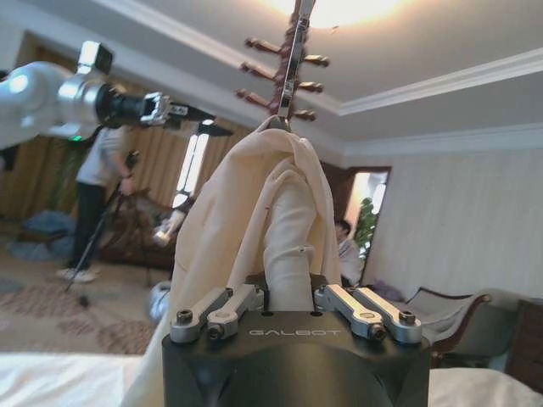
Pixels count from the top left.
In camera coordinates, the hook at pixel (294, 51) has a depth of 0.9 m.
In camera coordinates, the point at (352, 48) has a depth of 2.8 m.
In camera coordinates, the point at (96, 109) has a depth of 0.5 m.
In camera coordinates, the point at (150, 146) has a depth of 4.4 m.
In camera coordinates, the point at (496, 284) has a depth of 3.1 m.
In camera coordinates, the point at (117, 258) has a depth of 3.5 m.
